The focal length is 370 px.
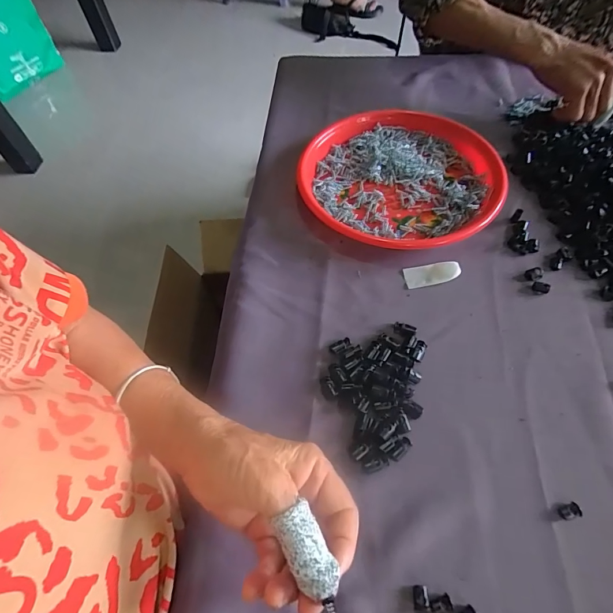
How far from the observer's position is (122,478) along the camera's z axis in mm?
235

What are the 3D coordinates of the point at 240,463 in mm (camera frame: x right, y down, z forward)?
(-39, 92, 217)

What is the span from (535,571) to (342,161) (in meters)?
0.45

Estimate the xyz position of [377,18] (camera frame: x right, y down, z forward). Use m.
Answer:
(0.320, -1.301, 1.670)

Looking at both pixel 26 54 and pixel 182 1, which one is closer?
pixel 26 54

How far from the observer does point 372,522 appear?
280mm

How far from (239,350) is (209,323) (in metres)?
0.53

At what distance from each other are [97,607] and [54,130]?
2080 millimetres

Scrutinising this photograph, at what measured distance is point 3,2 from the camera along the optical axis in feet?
4.55

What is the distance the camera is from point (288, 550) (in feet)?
0.64

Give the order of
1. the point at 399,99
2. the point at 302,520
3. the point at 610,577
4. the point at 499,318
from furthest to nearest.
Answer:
the point at 399,99
the point at 499,318
the point at 610,577
the point at 302,520

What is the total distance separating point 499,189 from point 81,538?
1.553 ft

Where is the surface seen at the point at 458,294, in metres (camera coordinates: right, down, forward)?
(0.154, -0.012, 0.376)

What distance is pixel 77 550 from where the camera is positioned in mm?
197

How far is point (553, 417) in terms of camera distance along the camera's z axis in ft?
1.02

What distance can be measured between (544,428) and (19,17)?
2.12m

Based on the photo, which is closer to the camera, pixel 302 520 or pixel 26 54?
pixel 302 520

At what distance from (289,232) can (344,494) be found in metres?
0.30

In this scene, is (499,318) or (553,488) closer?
(553,488)

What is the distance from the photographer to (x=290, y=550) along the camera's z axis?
195mm

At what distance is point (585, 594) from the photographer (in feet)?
0.82

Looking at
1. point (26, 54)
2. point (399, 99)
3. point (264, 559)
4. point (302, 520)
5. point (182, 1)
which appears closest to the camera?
point (302, 520)

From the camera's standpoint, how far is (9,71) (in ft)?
4.87
